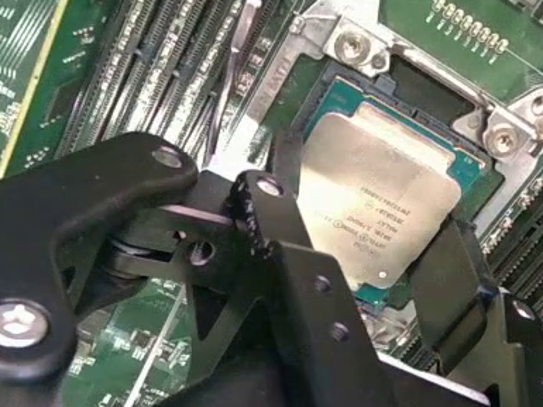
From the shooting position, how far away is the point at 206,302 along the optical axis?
109mm

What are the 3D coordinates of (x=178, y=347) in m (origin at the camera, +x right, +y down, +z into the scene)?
(-0.030, 0.048, 0.187)

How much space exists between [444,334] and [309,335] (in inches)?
2.51

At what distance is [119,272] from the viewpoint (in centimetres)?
10.2

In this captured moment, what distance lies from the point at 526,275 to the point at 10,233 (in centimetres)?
14.2

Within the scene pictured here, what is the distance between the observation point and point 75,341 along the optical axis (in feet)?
0.213

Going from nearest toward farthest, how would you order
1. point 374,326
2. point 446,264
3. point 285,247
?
point 285,247
point 446,264
point 374,326

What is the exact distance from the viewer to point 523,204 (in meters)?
0.153

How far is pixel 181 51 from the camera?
0.145 m

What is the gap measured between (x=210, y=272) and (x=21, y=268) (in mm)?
43

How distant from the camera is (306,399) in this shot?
0.066 metres

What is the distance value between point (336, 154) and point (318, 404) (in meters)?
0.083

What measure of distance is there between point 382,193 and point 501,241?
45 mm

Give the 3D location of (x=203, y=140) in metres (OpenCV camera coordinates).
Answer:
(-0.018, -0.017, 0.154)

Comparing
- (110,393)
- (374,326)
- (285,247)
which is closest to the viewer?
(285,247)

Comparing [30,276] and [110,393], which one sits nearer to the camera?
[30,276]

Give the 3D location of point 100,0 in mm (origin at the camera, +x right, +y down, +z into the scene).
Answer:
(-37, -45, 129)

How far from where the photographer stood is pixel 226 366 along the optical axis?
0.246 ft

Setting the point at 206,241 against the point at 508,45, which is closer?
the point at 206,241

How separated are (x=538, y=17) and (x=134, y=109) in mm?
105

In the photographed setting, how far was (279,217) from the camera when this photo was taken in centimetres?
10.3

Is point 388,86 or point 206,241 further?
point 388,86

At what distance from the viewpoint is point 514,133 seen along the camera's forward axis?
0.456 feet
